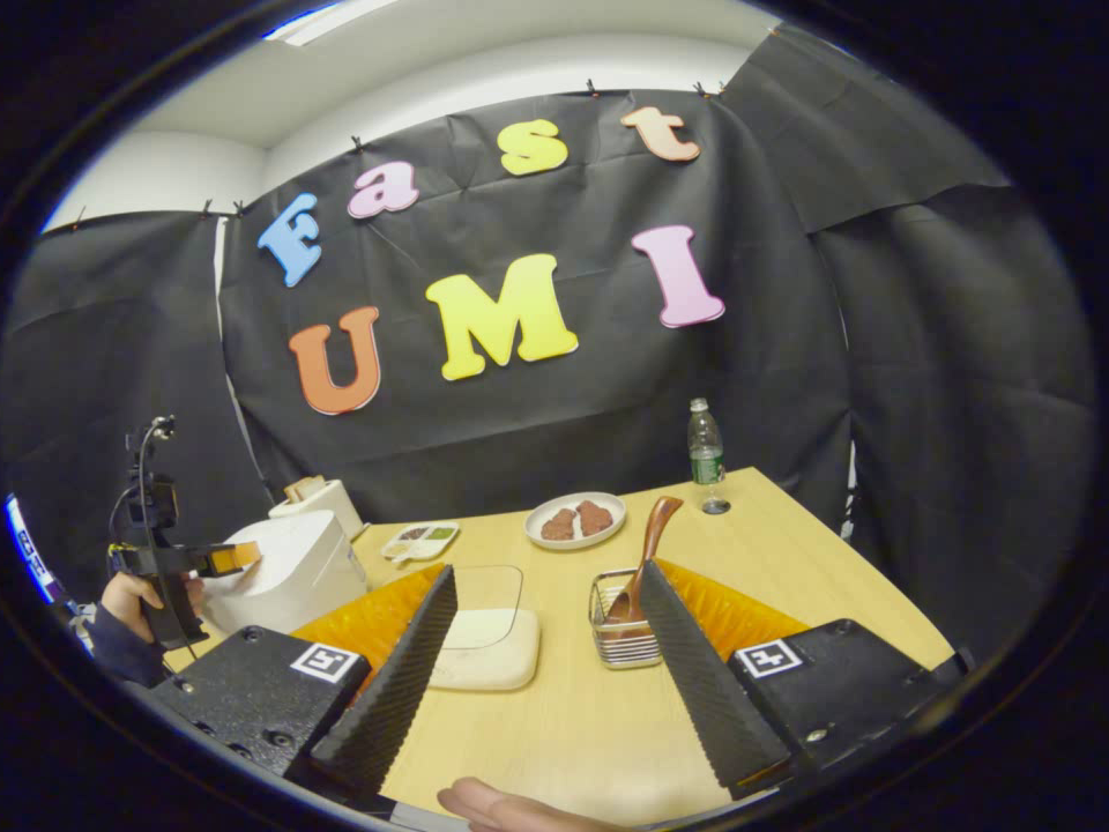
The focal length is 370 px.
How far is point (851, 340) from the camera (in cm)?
67.0
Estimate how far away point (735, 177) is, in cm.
69.4
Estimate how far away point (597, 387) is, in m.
0.854
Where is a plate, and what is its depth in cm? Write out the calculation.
Location: (609, 500)
Edge pixels: (525, 533), (625, 508)
Apparent size = √((625 - 525)² + (533 - 508)²) = 103 px
True size ≈ 19.3 cm
Depth = focal length × true size / apparent size = 370 × 19.3 / 103 = 69.3 cm
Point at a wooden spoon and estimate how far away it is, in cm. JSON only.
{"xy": [624, 614], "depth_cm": 31.7}
